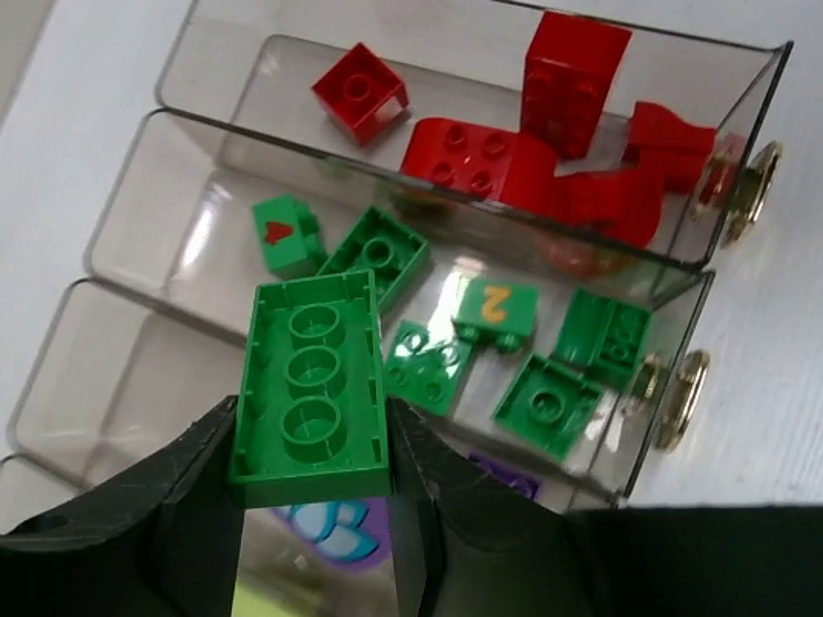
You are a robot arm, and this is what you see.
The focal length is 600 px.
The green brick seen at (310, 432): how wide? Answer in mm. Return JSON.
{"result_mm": 31}
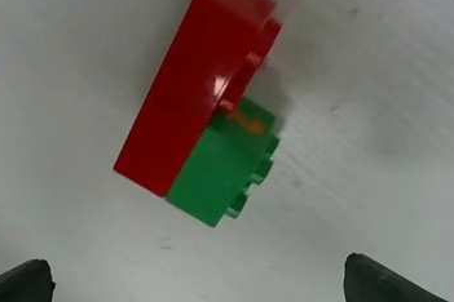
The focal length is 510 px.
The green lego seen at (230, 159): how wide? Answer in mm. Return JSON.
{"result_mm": 23}
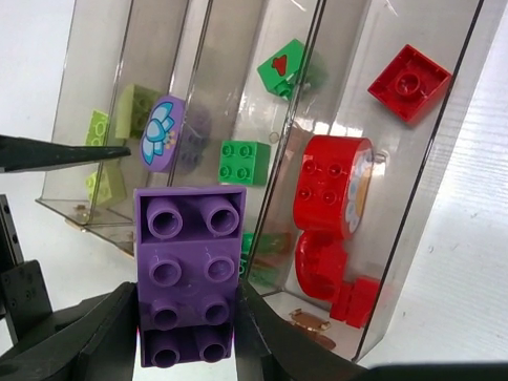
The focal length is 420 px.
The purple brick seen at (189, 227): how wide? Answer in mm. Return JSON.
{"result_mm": 30}
